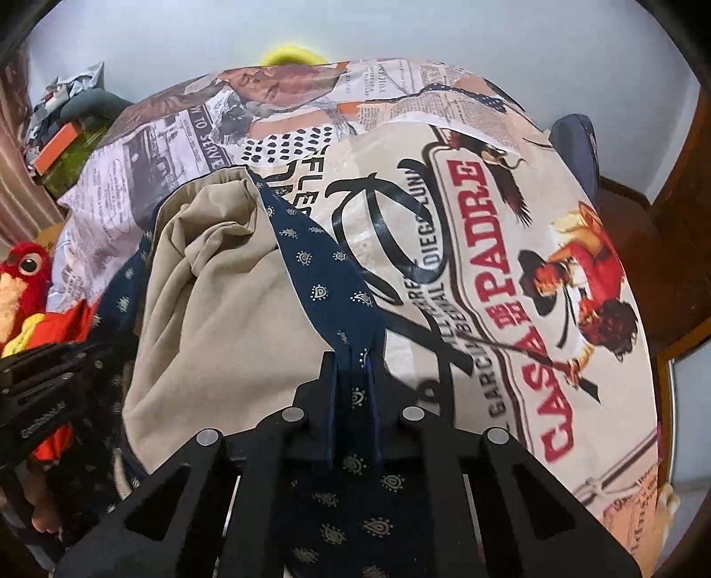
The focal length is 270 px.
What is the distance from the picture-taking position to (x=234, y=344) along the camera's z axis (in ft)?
0.408

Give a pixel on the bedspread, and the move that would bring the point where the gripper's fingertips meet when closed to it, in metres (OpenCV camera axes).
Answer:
[444, 213], offset (0.075, -0.099, 0.070)

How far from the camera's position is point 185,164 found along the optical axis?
26.3cm

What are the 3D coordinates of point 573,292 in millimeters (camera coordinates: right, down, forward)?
(200, -2, 182)

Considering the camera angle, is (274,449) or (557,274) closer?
(274,449)

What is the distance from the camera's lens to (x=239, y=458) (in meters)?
0.063

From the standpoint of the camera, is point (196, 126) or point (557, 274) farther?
point (196, 126)

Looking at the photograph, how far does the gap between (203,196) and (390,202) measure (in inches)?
5.86

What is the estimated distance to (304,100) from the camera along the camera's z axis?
30.4 cm

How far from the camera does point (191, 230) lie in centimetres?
18.0

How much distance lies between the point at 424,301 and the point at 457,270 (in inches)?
1.57

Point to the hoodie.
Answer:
(324, 284)

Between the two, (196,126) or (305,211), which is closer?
(305,211)

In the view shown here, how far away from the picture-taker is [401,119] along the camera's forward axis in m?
0.227

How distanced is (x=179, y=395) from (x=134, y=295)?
0.095 m

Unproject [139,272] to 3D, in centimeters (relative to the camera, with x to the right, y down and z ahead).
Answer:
(-15.3, -1.6, 16.0)

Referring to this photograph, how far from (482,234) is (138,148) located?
1.399 ft

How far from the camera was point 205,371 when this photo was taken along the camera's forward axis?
4.47 inches

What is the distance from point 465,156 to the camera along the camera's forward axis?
8.17 inches
